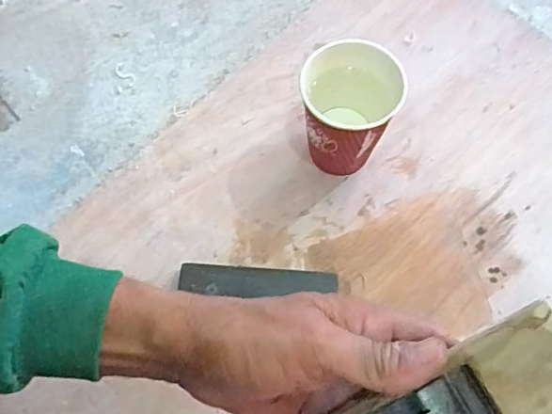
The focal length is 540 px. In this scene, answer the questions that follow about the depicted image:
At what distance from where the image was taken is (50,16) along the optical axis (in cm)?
66.3

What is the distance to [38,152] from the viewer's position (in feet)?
1.959

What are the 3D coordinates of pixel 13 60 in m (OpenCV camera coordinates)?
(-0.313, -0.174, 0.642)

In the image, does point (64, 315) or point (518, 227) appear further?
point (518, 227)

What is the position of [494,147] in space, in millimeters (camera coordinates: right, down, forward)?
(235, -64, 579)

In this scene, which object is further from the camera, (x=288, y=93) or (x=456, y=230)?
(x=288, y=93)

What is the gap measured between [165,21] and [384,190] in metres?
0.342

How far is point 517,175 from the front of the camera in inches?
22.29

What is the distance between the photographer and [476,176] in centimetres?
56.6

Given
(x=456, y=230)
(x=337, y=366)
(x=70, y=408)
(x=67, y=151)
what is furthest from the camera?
(x=67, y=151)

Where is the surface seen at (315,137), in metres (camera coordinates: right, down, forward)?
(0.036, -0.064, 0.496)

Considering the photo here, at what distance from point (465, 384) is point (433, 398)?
2.1 cm

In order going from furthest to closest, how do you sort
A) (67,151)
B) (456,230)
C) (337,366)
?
(67,151), (456,230), (337,366)

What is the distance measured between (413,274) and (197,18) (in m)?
0.399

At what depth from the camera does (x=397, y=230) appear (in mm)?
543

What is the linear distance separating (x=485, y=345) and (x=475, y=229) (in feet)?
0.999

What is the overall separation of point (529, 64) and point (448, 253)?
25.1 centimetres

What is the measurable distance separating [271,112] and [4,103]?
31.0 cm

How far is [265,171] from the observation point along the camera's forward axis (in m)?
0.568

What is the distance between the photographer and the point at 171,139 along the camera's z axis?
1.900ft

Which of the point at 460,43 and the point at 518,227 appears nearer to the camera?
the point at 518,227

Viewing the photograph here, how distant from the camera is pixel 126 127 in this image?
60.8 cm

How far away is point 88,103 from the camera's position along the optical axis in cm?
61.8
